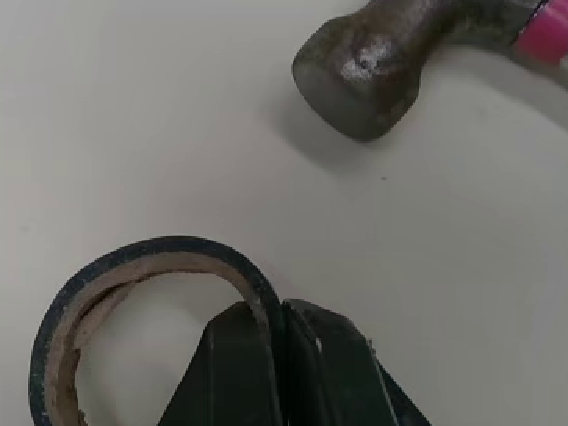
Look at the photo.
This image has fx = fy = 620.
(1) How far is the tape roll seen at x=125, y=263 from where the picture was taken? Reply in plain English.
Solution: The range from the camera to the tape roll seen at x=125, y=263 is 9.5 centimeters.
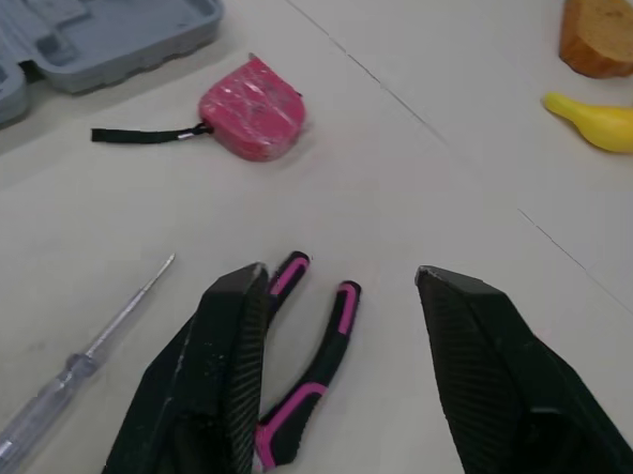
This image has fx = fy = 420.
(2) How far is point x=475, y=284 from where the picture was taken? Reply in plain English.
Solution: The range from the camera to point x=475, y=284 is 8.3 centimeters.
